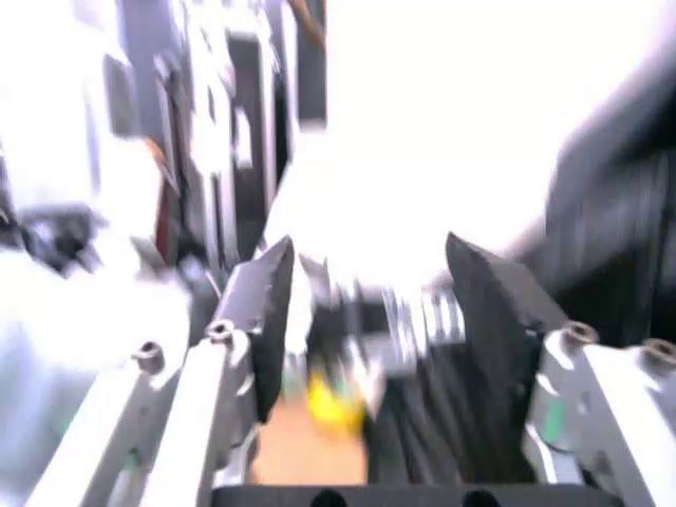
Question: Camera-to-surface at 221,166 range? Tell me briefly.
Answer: The surface at 221,166 sits about 106.2cm away.

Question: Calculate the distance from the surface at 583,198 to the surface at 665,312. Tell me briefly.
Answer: I get 9.5cm.

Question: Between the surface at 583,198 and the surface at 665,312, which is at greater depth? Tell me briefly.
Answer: The surface at 583,198 lies farther out.

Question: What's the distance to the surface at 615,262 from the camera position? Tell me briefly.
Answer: 30.0cm or so.

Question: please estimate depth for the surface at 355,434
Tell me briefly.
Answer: The camera is 67.4cm from the surface at 355,434.

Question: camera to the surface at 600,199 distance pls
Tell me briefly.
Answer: 31.0cm, roughly.

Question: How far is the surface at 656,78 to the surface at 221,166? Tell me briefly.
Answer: I'd say 98.8cm.

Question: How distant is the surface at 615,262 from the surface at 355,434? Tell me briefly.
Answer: Straight line: 50.0cm.

